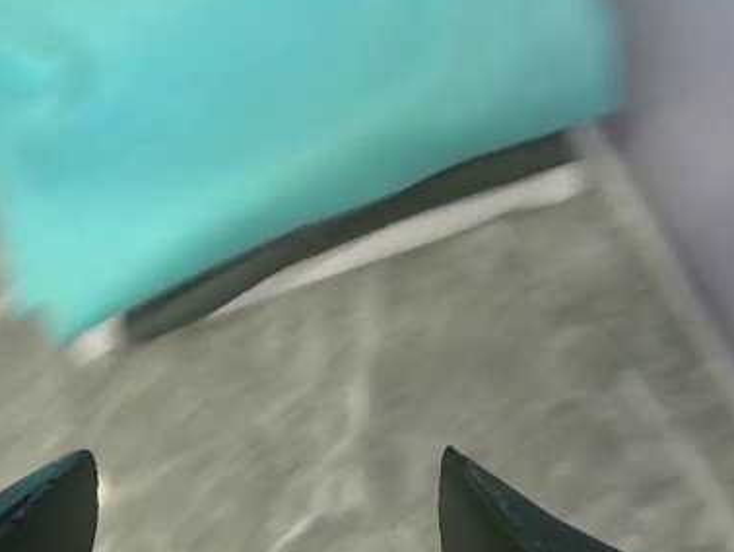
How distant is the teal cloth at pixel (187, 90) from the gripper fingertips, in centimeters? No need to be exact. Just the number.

19

